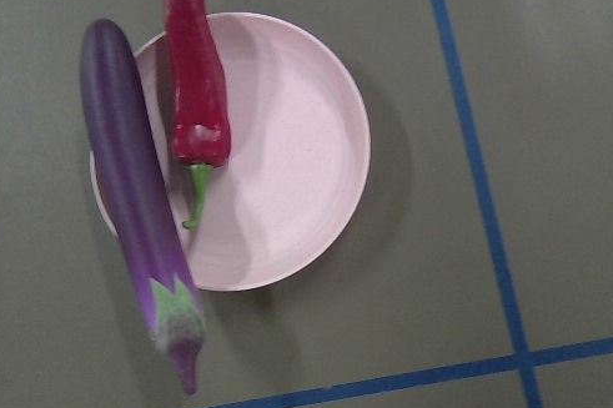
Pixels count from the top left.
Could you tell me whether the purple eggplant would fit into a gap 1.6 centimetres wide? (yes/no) no
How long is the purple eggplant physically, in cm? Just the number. 25.1
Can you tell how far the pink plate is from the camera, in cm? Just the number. 41.8
